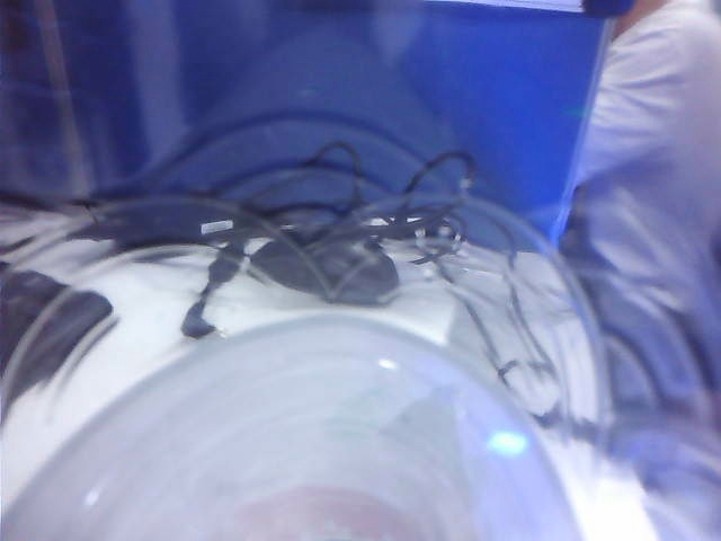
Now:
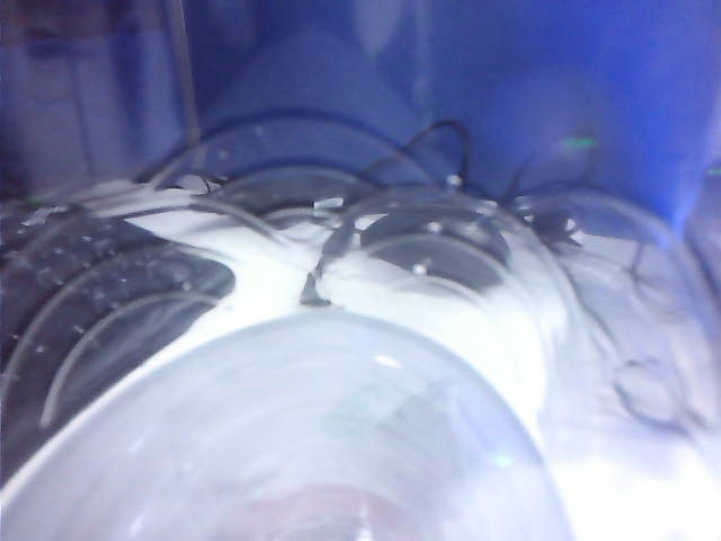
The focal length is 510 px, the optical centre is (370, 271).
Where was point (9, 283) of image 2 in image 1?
out of view
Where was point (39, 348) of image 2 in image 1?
out of view
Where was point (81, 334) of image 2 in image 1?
out of view
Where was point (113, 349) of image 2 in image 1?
out of view
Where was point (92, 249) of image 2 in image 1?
out of view
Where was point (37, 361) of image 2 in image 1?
out of view
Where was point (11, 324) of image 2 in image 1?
out of view
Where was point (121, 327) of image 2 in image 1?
out of view
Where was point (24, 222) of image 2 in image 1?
out of view
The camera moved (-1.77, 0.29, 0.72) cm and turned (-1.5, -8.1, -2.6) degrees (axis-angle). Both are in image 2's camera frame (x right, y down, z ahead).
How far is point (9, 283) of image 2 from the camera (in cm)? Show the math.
In image 1: out of view, so can't triangulate
Depth by eye ≈ 26.4 cm
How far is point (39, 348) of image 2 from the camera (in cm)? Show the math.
In image 1: out of view, so can't triangulate
Depth by eye ≈ 23.1 cm
